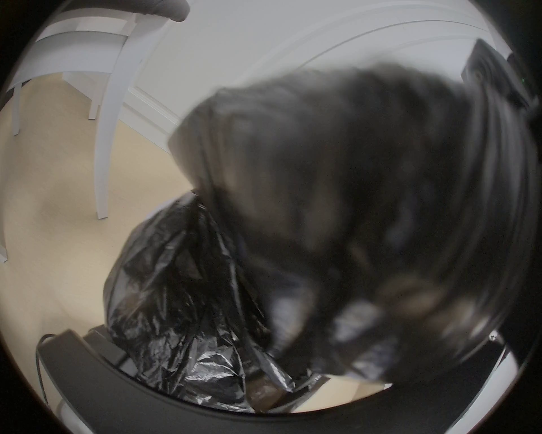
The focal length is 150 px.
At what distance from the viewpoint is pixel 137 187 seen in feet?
0.98
